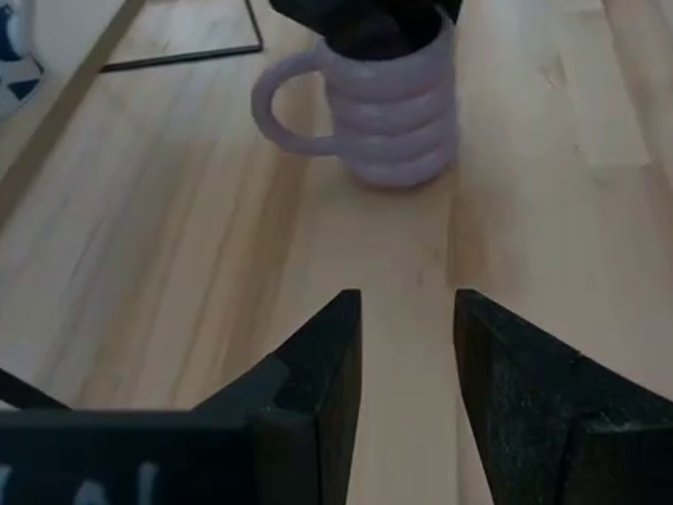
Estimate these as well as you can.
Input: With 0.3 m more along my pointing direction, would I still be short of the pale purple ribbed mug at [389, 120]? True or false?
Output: false
